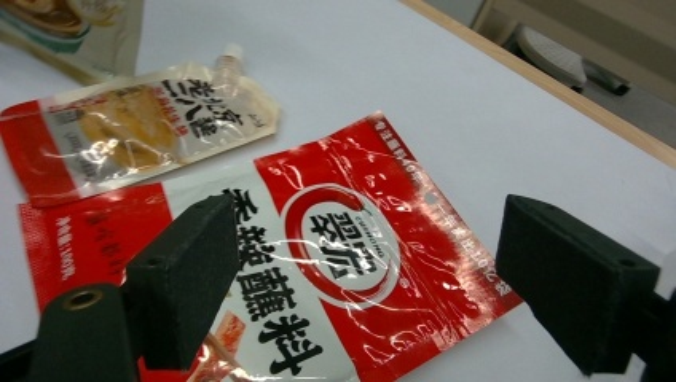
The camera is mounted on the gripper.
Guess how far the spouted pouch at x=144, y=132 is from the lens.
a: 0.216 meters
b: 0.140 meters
a: 0.216 meters
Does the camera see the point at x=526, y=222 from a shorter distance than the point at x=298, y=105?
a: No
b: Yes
b: Yes
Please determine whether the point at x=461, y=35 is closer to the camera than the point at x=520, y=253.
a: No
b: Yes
a: No
